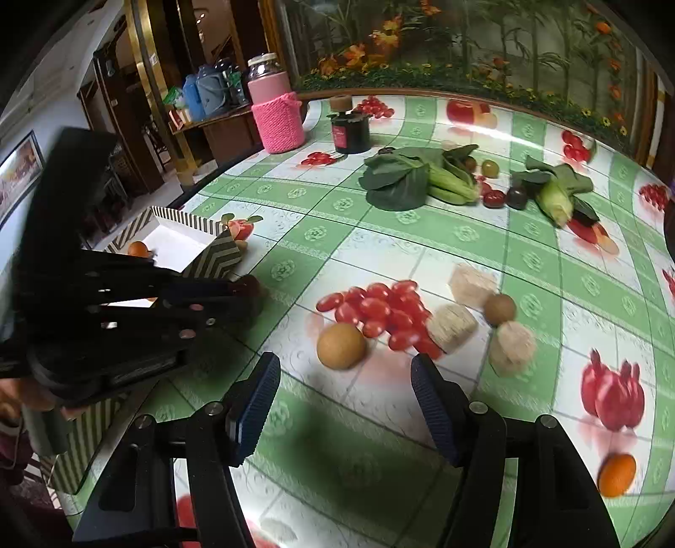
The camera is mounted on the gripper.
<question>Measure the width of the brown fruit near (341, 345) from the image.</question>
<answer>Looks like 2.8cm.</answer>
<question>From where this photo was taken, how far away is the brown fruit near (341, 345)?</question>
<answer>The brown fruit near (341, 345) sits about 13.8cm away.</answer>
